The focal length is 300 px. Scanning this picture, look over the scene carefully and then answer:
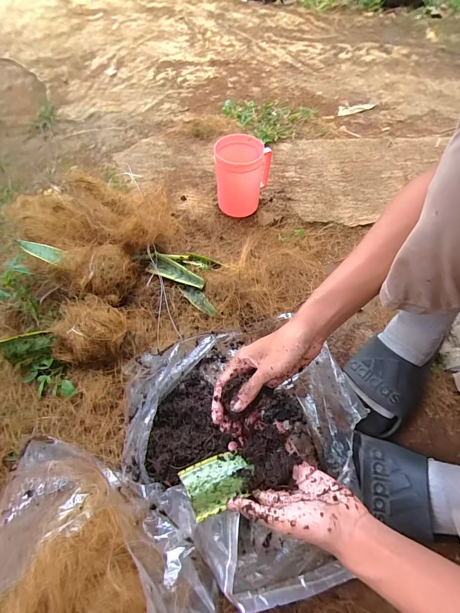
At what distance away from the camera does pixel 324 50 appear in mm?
1085

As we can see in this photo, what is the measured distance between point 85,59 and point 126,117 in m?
0.456

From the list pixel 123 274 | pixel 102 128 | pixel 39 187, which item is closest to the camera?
pixel 123 274

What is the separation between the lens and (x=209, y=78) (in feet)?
3.316

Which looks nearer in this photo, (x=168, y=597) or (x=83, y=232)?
(x=168, y=597)

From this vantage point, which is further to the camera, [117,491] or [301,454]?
[301,454]

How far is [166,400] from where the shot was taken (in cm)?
50.0

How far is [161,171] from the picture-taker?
748 mm

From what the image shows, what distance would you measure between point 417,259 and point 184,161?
0.650 metres

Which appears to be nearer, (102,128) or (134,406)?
(134,406)

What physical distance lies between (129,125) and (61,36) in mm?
758

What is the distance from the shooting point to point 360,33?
1143 millimetres

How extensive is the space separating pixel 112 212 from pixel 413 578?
0.648m

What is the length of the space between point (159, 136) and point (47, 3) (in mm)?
1243

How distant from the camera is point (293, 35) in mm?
1121

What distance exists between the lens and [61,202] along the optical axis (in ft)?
2.156

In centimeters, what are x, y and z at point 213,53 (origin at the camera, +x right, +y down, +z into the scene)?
(-5.7, -90.5, 108.7)

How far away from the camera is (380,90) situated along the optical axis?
95.7cm

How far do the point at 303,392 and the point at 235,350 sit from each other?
0.138 meters

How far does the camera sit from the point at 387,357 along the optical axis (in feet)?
1.525

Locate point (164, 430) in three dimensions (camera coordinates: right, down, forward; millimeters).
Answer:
(-101, 193, 475)

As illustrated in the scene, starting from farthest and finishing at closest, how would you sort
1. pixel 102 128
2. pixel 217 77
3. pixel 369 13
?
pixel 369 13 > pixel 217 77 > pixel 102 128

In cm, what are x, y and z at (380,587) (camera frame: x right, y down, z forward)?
(13.8, 25.6, 27.0)
